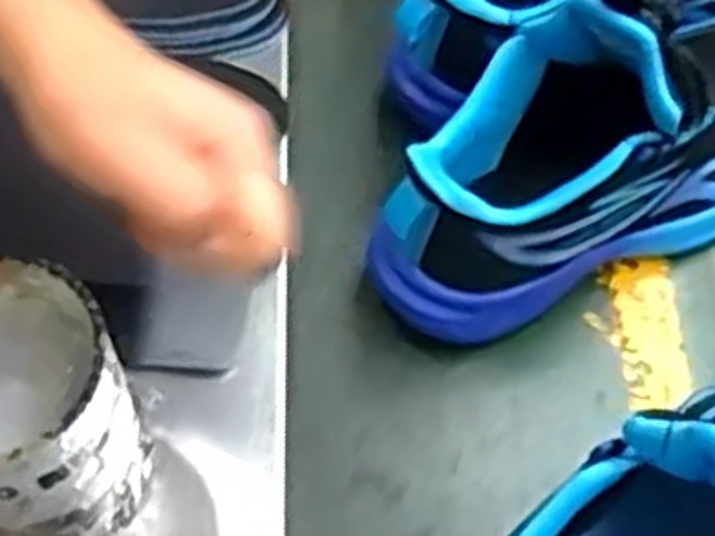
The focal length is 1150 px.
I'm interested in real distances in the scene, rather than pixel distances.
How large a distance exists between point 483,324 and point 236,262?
233mm

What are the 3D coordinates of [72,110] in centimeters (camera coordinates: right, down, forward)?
(-8.1, -4.4, 32.0)

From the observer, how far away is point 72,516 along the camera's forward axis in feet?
1.510

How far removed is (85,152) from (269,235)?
5.8 centimetres

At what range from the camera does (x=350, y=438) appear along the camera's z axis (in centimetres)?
54.0

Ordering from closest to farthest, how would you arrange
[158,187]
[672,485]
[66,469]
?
[158,187] → [66,469] → [672,485]

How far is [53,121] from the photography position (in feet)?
1.065

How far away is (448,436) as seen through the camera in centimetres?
54.4

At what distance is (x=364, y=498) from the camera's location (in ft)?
1.731

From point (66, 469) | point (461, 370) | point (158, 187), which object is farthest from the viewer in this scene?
point (461, 370)

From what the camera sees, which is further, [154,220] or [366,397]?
[366,397]

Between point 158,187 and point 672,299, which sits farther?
point 672,299

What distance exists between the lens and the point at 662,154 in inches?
20.13

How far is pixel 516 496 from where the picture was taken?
0.525 meters

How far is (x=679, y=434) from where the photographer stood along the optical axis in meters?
0.404

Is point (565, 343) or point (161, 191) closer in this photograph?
point (161, 191)

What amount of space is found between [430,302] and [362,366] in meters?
0.053

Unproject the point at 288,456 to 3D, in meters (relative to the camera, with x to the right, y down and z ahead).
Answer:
(-0.032, 0.087, 0.537)

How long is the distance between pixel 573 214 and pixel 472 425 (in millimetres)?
111

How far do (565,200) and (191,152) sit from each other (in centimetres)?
22.6

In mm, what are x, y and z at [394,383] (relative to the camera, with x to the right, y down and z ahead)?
(17, 55, 561)

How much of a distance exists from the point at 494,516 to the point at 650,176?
0.541 ft

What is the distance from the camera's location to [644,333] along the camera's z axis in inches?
22.72
